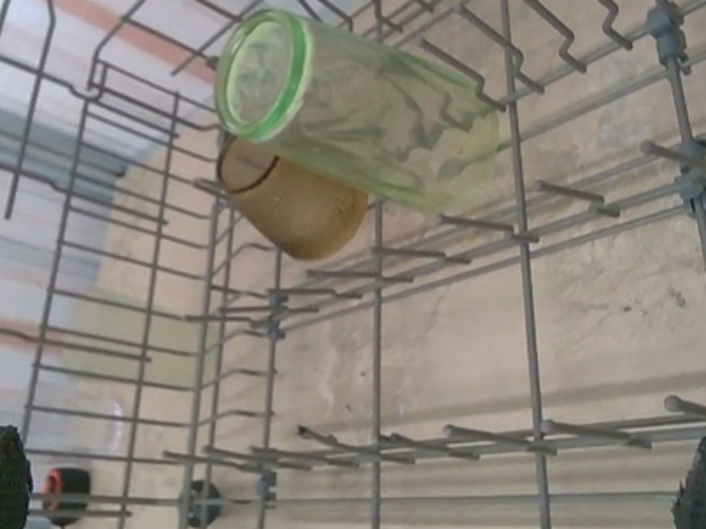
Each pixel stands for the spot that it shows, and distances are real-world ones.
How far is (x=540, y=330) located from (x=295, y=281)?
0.774ft

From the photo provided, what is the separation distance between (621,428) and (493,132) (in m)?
0.169

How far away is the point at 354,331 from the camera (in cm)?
49.0

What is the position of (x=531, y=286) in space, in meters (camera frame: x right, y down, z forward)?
(0.091, 0.011, 0.352)

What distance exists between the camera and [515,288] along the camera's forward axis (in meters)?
0.395

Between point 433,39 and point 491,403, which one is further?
point 433,39

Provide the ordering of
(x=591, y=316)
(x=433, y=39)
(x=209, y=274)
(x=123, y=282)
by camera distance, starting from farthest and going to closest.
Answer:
(x=123, y=282), (x=209, y=274), (x=433, y=39), (x=591, y=316)

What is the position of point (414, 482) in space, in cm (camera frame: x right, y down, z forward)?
(3.6, 12.8, 41.3)

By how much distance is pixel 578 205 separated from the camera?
0.377 metres

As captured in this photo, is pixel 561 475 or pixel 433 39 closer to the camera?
pixel 561 475

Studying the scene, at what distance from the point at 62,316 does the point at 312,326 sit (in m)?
0.528

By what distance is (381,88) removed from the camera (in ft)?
1.048

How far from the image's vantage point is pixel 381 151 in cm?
33.2

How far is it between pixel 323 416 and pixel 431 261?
13.7 centimetres

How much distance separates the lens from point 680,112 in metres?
0.302

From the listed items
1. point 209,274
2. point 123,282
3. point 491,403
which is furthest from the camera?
point 123,282

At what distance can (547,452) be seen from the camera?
317 mm

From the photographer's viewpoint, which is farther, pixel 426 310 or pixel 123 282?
pixel 123 282

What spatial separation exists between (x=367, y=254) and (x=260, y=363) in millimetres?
140

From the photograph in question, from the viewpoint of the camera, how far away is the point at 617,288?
34.7cm

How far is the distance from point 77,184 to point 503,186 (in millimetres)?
728

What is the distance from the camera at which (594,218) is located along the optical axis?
36.4cm

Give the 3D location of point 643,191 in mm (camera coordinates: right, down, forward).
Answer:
(135, -34, 319)
